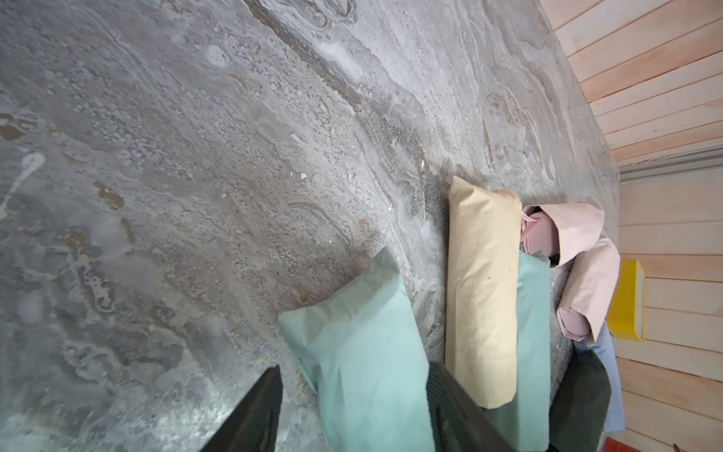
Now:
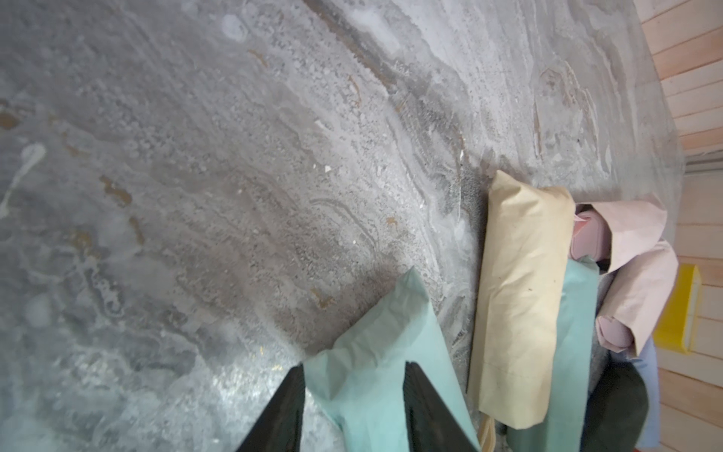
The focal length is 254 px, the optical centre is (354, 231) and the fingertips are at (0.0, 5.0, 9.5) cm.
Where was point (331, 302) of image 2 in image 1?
[311, 296]
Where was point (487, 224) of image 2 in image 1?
[450, 224]
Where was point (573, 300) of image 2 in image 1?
[529, 288]
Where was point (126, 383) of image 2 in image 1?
[114, 377]
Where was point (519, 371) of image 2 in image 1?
[486, 353]
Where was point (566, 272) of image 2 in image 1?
[520, 263]
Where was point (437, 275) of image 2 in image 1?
[408, 272]
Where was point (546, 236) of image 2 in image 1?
[498, 229]
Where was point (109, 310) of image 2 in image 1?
[99, 306]
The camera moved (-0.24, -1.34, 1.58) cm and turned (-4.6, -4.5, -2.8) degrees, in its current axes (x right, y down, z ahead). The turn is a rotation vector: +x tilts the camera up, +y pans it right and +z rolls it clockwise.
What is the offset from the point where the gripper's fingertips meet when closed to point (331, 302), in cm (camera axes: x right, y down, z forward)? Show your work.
Same point in image 1: (311, 296)
Lens distortion: small
Corrected for the turn = (311, 296) rotated by (4.6, 4.5, 2.8) degrees = (329, 272)
Shift in y = 272 - 302 = -30 px
Pixels from centre = 272 - 231 = 41 px
Depth = (focal length * move down - pixels from centre * move ahead) / shift = (254 * (-1.34) - 41 * 1.58) / (-30) = (-340.36 - 64.78) / (-30) = -405.14 / (-30) = 13.5 cm
Right of the camera ~ -1.2 cm
Down from the camera ~ 3.5 cm
From the fingertips = (right, down, depth) - fingertips = (-1.2, 3.5, 13.5) - (0.0, 5.0, 9.5) = (-1.2, -1.5, 4.0) cm
Would closing now pinch that exact spot? no
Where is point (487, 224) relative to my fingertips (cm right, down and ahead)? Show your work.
Same point in image 1: (450, 224)
Lens distortion: small
Corrected for the turn = (450, 224) rotated by (4.6, 4.5, 2.8) degrees = (475, 208)
Shift in y = 208 - 224 = -16 px
Pixels from centre = 208 - 231 = -23 px
Depth = (focal length * move down - pixels from centre * move ahead) / shift = (254 * (-1.34) - (-23) * 1.58) / (-16) = (-340.36 - (-36.34)) / (-16) = -304.02 / (-16) = 19.0 cm
Right of the camera = (x - centre x) * depth / focal length = (487 - 354) * 19.0 / 254 = 9.9 cm
Down from the camera = (y - centre y) * depth / focal length = (224 - 231) * 19.0 / 254 = -0.5 cm
From the fingertips = (right, down, depth) - fingertips = (9.9, -0.5, 19.0) - (0.0, 5.0, 9.5) = (9.9, -5.5, 9.5) cm
Would closing now pinch that exact spot? no
